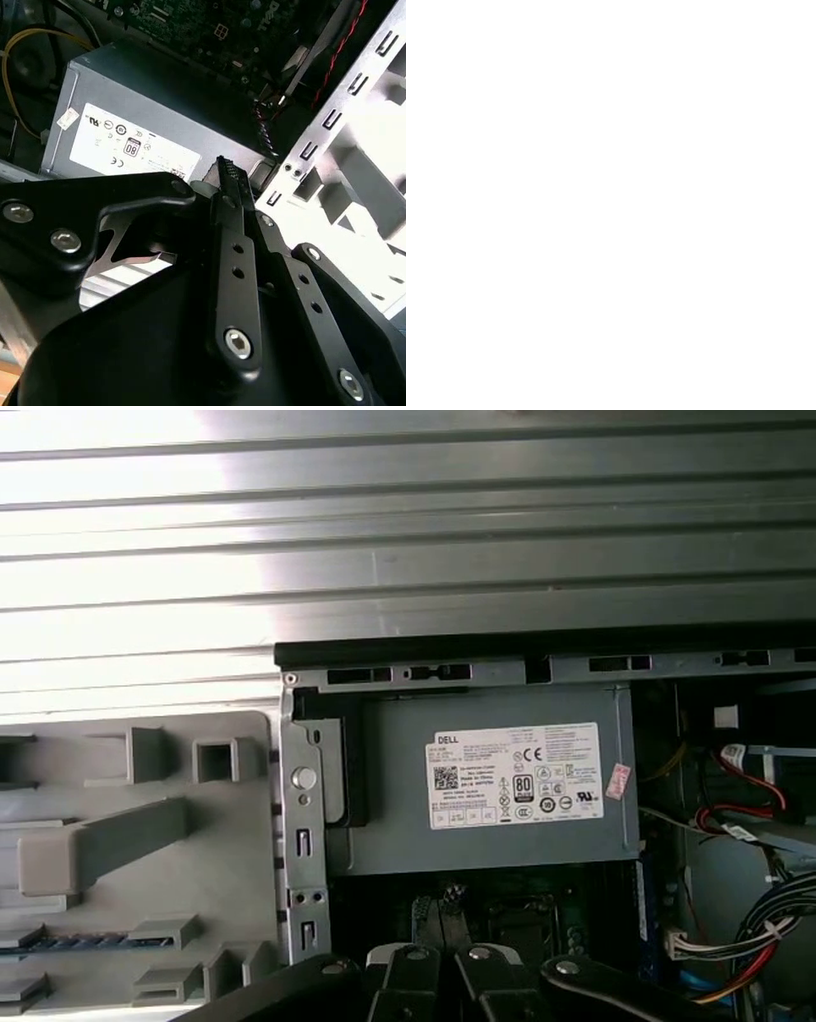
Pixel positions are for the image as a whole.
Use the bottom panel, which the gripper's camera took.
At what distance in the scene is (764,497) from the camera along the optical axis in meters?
0.386

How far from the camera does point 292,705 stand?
8.30 inches

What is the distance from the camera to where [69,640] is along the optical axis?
0.378m

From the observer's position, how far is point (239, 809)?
1.218 ft

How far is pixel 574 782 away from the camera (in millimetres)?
223

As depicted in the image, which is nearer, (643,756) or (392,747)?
(392,747)

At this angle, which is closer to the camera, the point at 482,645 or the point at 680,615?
the point at 482,645

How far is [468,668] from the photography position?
0.702 feet

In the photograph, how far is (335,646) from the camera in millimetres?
211

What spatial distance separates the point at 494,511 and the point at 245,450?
0.196 meters

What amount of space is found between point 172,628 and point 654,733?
0.370 meters

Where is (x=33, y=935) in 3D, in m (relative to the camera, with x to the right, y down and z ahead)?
(-0.265, 0.152, 0.356)

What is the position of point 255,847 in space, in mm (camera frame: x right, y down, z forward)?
(-111, 92, 371)

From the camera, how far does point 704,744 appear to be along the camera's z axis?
1.068 ft

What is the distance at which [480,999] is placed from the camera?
89 millimetres

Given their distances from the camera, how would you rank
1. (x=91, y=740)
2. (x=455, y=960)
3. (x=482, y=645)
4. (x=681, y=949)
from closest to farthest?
(x=455, y=960) < (x=482, y=645) < (x=681, y=949) < (x=91, y=740)

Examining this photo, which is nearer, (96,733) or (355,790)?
(355,790)

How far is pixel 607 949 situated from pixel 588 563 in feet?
0.935

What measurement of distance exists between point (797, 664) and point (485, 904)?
9.38 inches

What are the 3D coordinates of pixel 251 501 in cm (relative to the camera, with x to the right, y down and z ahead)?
(-11.7, -16.9, 38.2)

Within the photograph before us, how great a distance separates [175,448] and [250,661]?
0.174 meters

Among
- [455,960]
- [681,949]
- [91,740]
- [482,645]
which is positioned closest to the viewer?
[455,960]

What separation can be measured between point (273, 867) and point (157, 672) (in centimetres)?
17.0
